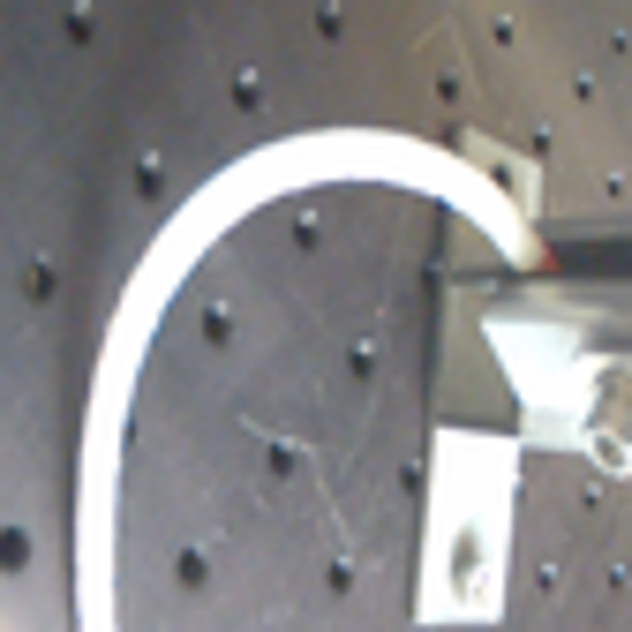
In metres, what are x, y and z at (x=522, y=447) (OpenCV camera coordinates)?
(0.053, 0.026, 0.198)

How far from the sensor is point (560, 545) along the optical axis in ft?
0.680

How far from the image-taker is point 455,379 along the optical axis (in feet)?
0.589

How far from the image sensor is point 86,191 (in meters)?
0.136

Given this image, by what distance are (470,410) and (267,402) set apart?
0.053 m

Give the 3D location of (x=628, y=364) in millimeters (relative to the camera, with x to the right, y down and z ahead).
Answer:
(47, 6, 112)

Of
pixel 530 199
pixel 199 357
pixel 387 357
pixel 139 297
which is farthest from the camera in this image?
pixel 530 199

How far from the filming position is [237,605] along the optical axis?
15.1 centimetres

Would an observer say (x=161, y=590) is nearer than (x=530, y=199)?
Yes

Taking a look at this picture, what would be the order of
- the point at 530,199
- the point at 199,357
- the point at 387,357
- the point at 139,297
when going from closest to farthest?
the point at 139,297
the point at 199,357
the point at 387,357
the point at 530,199

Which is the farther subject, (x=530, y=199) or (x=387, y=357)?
(x=530, y=199)

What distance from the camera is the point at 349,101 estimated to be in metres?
0.168

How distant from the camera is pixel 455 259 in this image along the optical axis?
181 mm

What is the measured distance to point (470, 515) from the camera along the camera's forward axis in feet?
0.600

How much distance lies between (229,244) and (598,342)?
0.071m

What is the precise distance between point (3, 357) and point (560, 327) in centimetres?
9.3

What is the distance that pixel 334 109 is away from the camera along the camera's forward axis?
166 millimetres

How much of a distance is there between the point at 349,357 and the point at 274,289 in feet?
0.072

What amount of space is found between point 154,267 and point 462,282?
0.081 meters

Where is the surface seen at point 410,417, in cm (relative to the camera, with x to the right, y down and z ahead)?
(2.1, 1.7, 17.7)

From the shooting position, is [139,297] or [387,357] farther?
[387,357]

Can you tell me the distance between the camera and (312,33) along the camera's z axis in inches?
6.42

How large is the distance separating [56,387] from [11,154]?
3.1cm
